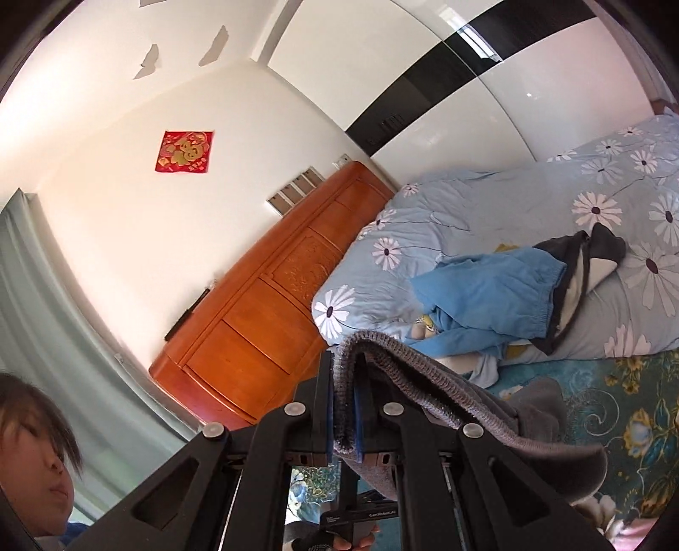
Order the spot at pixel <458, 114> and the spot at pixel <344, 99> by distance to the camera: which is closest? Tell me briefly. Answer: the spot at pixel <458, 114>
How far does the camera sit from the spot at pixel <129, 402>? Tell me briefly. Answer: That's 95.1 cm.
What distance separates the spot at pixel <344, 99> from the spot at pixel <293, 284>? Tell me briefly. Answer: About 136.2 cm.
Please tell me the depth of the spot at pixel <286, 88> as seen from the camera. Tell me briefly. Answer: 148.4 cm or so.
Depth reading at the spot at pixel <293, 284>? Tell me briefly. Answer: Somewhere near 120.2 cm.
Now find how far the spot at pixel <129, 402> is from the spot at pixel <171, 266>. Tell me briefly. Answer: Just about 76.3 cm.
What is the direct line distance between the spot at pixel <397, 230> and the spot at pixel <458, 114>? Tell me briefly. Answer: About 87.2 cm.
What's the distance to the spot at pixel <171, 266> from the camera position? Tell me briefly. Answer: It's about 110.1 cm away.
